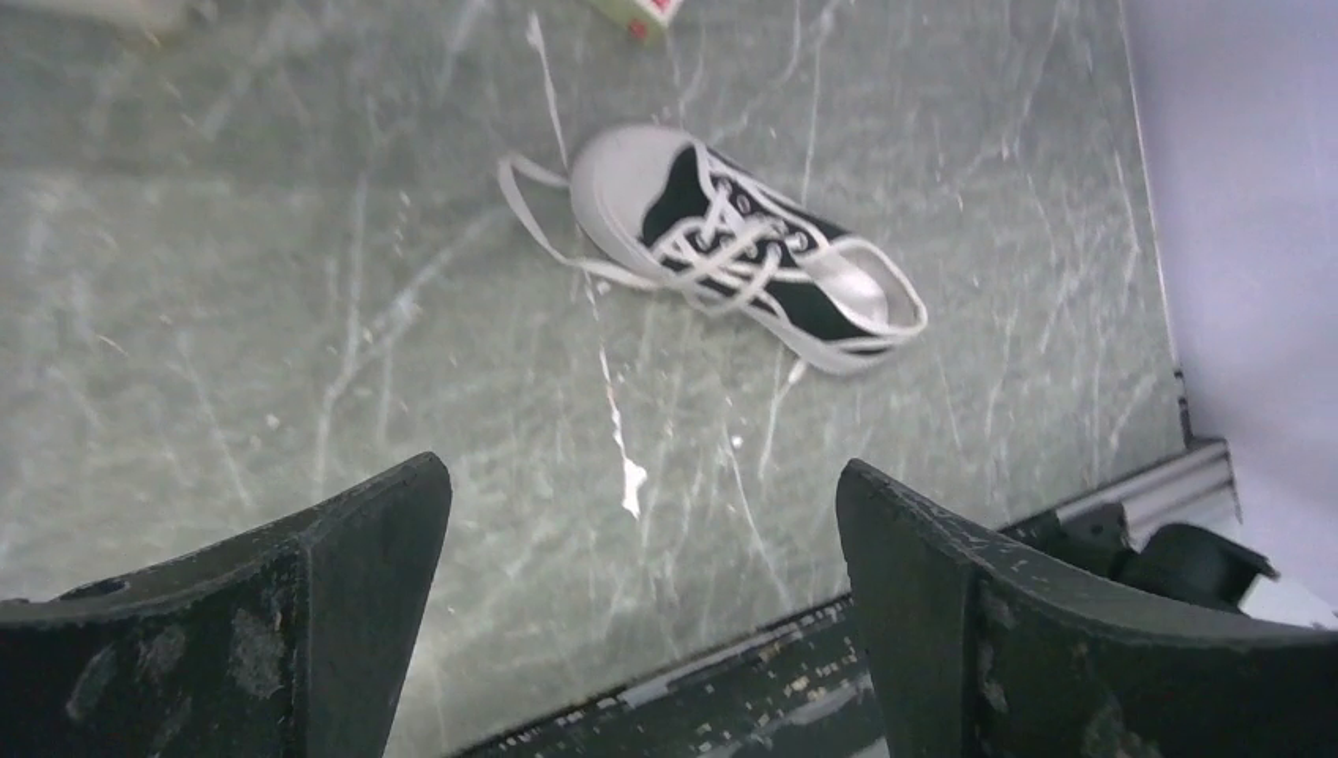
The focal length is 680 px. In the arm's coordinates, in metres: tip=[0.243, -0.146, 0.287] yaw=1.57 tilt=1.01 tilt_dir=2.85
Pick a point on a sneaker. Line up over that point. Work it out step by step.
Sneaker: pixel (704, 236)
Spot straight below the gripper: (457, 434)
Error right in the image ≈ 0.134 m
Error up in the image ≈ 0.124 m
Image right, in the arm's axes = (cos(yaw), sin(yaw)) = (cos(1.57), sin(1.57)) = (0.001, 1.000)
Image up, in the arm's axes = (-sin(yaw), cos(yaw)) = (-1.000, 0.001)
Move = error right × image right + error up × image up = 0.134 × (0.001, 1.000) + 0.124 × (-1.000, 0.001) = (-0.124, 0.134) m
Target = tip + move = (0.243, -0.146) + (-0.124, 0.134) = (0.119, -0.012) m
Distance to move = √((-0.124)² + 0.134²) = 0.183 m
Lined up already (within 0.02 m)? 0.183 ≥ 0.02, so no
